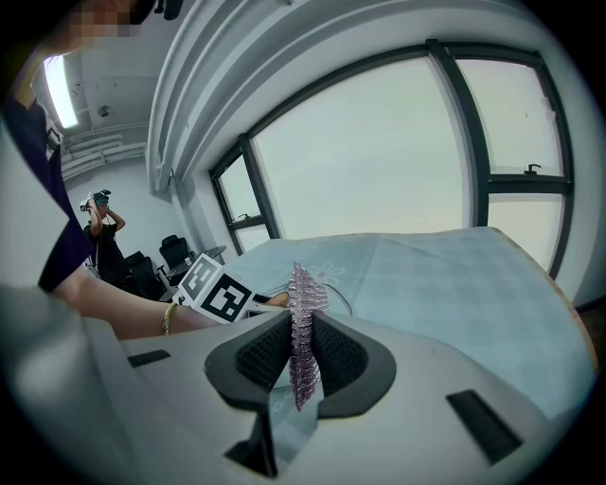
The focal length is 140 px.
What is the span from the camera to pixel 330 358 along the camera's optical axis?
0.076 metres

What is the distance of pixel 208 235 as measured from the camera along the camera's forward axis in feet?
6.580

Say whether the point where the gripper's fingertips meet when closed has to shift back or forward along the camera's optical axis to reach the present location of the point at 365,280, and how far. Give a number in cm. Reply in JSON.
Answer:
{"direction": "forward", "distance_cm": 26.4}

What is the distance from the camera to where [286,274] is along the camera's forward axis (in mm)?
540

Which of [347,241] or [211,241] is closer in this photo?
[347,241]

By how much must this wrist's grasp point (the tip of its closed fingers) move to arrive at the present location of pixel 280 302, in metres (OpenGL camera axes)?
(-0.035, -0.077, -0.177)

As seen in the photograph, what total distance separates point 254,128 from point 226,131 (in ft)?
0.880

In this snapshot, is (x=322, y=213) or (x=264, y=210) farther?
(x=264, y=210)

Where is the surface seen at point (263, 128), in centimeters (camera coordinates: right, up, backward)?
(-36.2, 110.2, -116.1)

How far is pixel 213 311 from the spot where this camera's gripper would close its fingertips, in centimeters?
11.6

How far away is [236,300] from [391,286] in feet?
1.145

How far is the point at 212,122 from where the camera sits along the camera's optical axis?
102.4cm

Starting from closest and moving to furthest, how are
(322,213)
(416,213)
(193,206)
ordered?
(416,213), (322,213), (193,206)

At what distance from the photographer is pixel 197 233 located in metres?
2.345

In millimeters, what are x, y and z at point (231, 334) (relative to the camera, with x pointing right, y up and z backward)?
(-37, -50, -63)

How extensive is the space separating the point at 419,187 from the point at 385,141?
0.357 metres

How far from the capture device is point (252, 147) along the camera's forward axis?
4.255 feet

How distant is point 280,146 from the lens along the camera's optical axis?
115.4 cm

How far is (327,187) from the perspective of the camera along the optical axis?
42.44 inches

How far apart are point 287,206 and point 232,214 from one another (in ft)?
3.681

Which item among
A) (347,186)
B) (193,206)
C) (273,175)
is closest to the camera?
(347,186)

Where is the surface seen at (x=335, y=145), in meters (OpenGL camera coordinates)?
(0.253, 0.690, -0.904)

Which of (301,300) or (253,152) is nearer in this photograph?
(301,300)

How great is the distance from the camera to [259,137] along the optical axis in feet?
4.058

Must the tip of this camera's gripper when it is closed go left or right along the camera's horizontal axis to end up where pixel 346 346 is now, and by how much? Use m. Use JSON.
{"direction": "right", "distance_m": 0.032}

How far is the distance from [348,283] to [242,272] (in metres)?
0.517

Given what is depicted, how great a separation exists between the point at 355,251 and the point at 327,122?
0.959 meters
